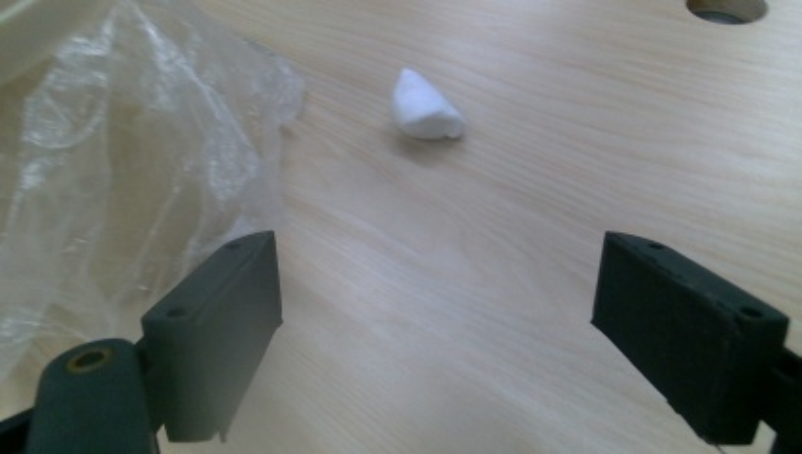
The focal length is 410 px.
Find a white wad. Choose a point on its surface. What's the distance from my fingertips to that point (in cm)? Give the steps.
Where the fingertips would meet: at (432, 250), depth ≈ 11.2 cm
White wad: at (426, 106), depth ≈ 22.4 cm
Forward = object depth − fingertip depth = 22.4 − 11.2 = 11.2 cm
Right of the fingertips ≈ 0.5 cm
Down from the fingertips ≈ -7.2 cm
Distance = √(forward² + right² + down²) = √(11.2² + 0.5² + (-7.2)²) = 13.3 cm
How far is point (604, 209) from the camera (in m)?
0.21
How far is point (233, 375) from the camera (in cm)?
7.5
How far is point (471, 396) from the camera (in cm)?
17.0
